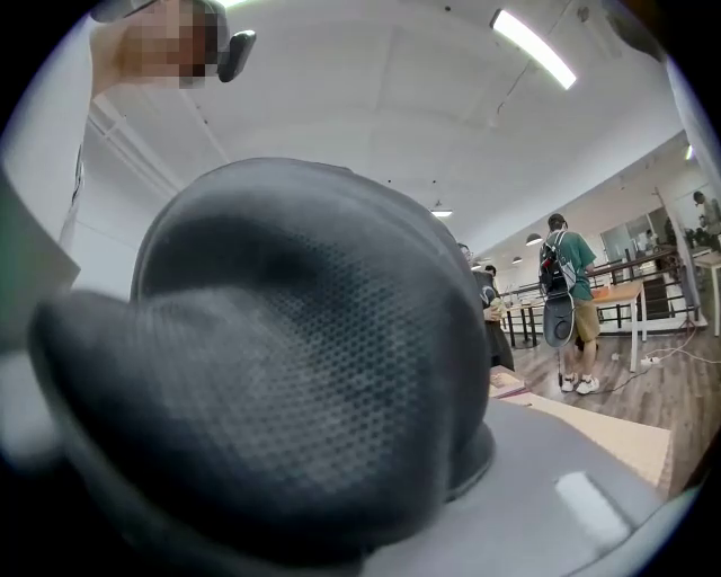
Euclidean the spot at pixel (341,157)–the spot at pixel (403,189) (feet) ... 5.3
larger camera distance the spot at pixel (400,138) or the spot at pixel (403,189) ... spot at pixel (403,189)
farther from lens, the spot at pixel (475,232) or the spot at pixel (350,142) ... spot at pixel (475,232)
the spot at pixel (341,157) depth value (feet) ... 7.7
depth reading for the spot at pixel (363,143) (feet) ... 7.1
